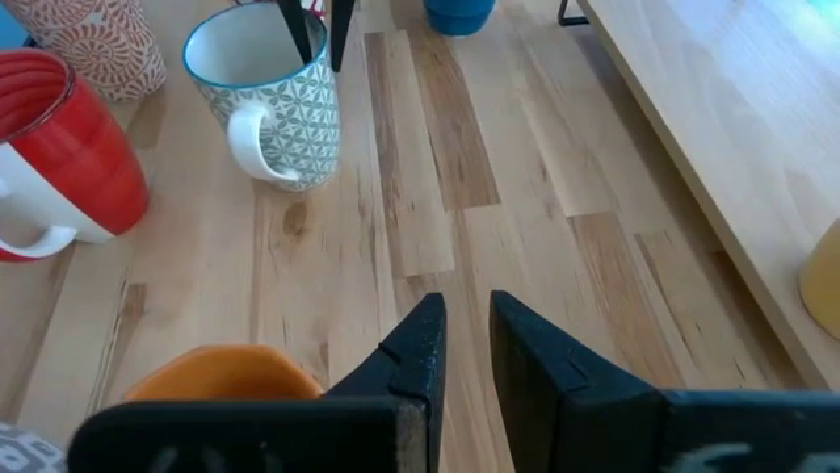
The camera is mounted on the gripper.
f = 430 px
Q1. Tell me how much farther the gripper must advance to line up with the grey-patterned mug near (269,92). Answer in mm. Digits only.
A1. 156

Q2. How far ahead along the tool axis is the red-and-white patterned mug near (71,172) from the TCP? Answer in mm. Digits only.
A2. 145

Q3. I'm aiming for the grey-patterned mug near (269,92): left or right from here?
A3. left

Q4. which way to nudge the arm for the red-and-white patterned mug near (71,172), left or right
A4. left

